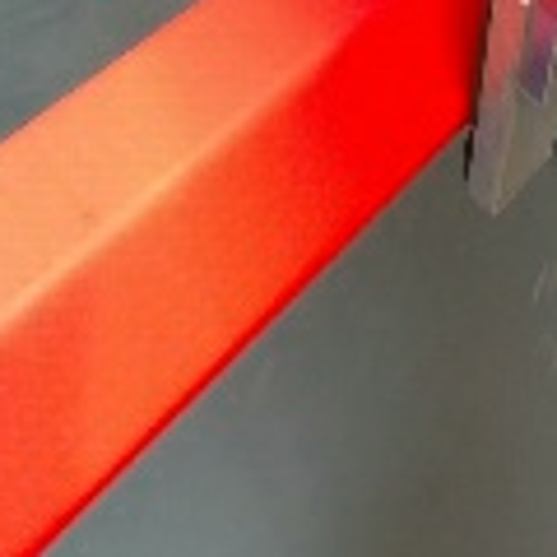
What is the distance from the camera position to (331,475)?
29.3 centimetres

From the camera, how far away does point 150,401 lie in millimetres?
109

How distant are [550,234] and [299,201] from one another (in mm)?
248

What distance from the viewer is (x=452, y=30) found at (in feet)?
0.405

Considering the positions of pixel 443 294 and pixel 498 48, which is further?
pixel 443 294

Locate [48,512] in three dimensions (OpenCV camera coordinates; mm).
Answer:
(-31, 24, 104)

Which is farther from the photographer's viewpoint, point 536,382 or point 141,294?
point 536,382

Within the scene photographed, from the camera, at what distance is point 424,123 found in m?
0.126

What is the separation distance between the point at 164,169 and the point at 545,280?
0.844 feet

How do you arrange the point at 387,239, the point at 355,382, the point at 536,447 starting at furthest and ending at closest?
the point at 387,239
the point at 355,382
the point at 536,447

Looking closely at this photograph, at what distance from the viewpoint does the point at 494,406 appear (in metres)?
0.296

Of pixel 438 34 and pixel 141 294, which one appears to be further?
pixel 438 34

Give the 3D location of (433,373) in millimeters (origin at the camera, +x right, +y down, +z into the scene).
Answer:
(66, 30, 306)

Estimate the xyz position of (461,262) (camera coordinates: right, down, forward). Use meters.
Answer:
(0.084, -0.006, 0.327)

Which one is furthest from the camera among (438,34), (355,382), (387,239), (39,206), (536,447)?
(387,239)

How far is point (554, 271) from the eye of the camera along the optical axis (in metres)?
0.319

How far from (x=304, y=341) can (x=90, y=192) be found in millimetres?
226

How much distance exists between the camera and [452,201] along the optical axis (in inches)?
13.49

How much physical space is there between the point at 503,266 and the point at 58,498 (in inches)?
10.16

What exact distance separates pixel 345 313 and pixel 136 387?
0.223 m

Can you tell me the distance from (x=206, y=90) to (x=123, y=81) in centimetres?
1.3

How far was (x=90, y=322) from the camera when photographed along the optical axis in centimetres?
9.8

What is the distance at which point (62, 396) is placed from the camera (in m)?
0.099
